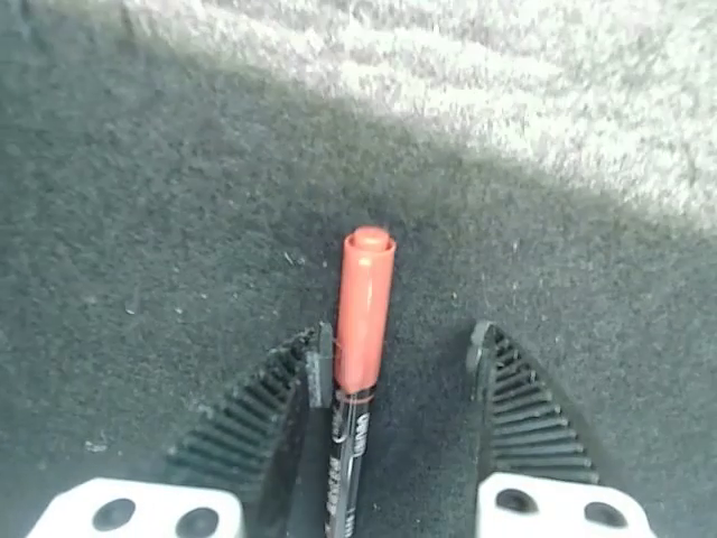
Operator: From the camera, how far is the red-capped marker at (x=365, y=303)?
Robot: Looks like 12.5 cm.
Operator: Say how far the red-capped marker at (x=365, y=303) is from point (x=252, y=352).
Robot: About 4.2 cm apart.
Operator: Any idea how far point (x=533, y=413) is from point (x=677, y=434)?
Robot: Close to 8.5 cm.
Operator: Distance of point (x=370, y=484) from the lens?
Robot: The depth is 16.5 cm.
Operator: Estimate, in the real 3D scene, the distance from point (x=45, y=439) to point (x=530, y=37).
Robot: I'd say 18.3 cm.
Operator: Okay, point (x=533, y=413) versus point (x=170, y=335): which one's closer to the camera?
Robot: Point (x=533, y=413) is closer.
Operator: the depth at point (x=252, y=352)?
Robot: Roughly 14.7 cm.
